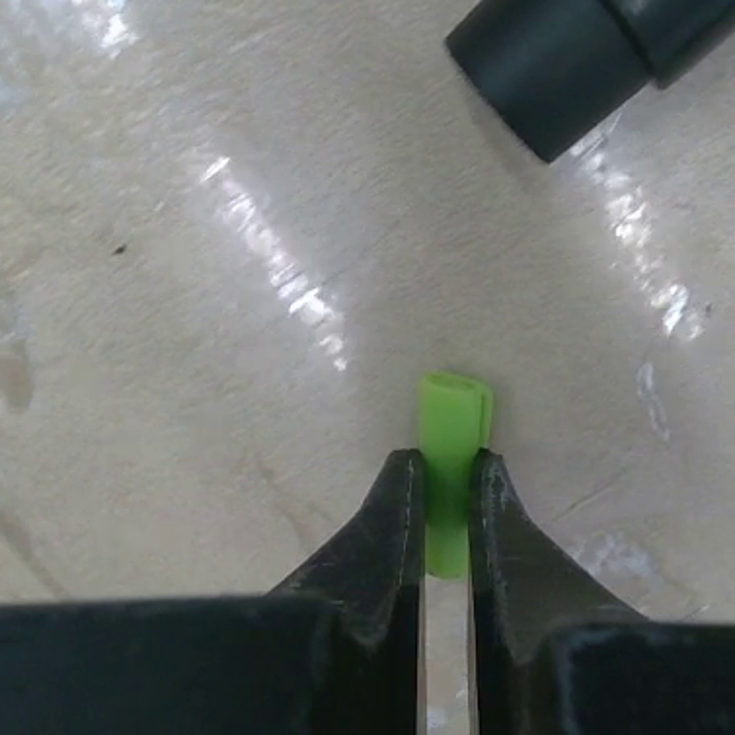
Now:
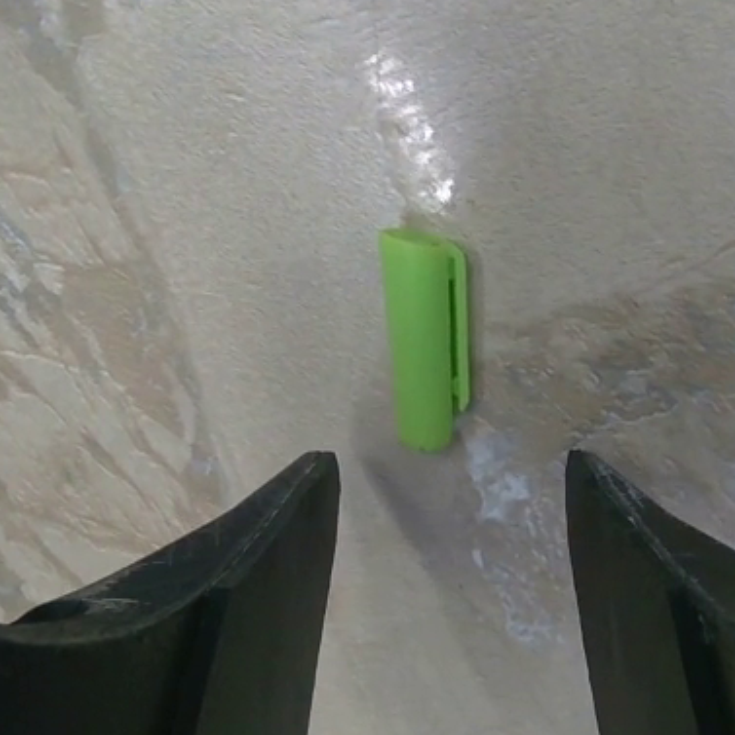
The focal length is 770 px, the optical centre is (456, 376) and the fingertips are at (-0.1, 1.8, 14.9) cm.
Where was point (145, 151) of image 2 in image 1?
[54, 520]
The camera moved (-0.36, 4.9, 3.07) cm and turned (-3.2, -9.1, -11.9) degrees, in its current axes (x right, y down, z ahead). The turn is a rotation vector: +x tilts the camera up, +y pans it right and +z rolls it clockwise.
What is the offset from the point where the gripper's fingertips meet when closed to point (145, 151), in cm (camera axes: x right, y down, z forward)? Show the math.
Match in image 1: (54, 520)
Lens distortion: small
With the camera's turn undone = (54, 520) rotated by (3.2, 9.1, 11.9) degrees = (185, 401)
Shift in y = 401 - 151 = 250 px
Pixels from centre = 401 - 376 = 25 px
Depth = (focal length * move down - pixels from centre * move ahead) / shift = (770 * 4.9 - 25 * 3.07) / 250 = (3773 - 76.75) / 250 = 3696.25 / 250 = 14.8 cm
Right of the camera = (x - centre x) * depth / focal length = (145 - 456) * 14.8 / 770 = -6.0 cm
Down from the camera = (y - centre y) * depth / focal length = (151 - 376) * 14.8 / 770 = -4.3 cm
From the fingertips = (right, down, depth) - fingertips = (-6.0, -4.3, 14.8) - (-0.1, 1.8, 14.9) = (-5.9, -6.1, -0.1) cm
Between the fingers? no
